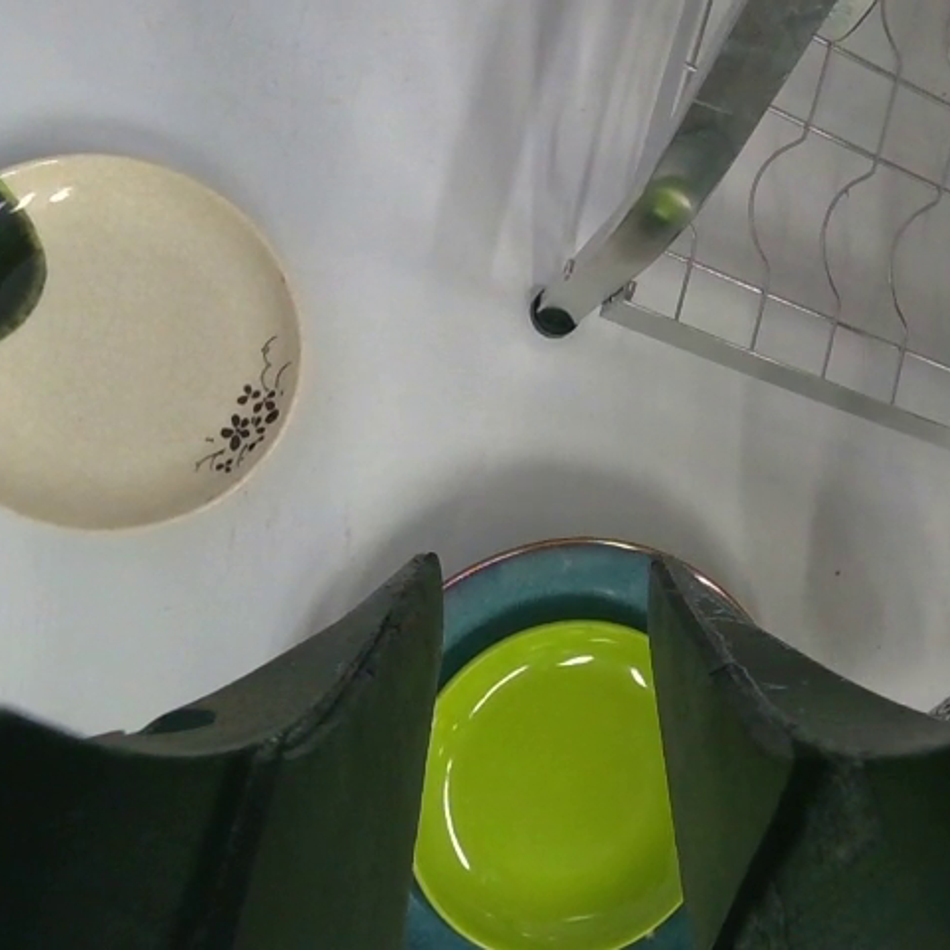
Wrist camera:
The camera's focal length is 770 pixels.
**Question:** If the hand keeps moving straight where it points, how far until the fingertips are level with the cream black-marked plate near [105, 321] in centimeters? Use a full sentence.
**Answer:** The forward distance from the fingertips along the gripper's axis to the cream black-marked plate near [105, 321] is 17.4 cm.

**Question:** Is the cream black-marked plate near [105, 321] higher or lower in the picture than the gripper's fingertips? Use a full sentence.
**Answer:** The cream black-marked plate near [105, 321] is higher in the picture.

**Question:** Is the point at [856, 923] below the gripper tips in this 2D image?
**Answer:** Yes.

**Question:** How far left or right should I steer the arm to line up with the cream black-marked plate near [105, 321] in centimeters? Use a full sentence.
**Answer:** Measured left/right from the fingertips, the cream black-marked plate near [105, 321] sits 18.4 cm to the left.

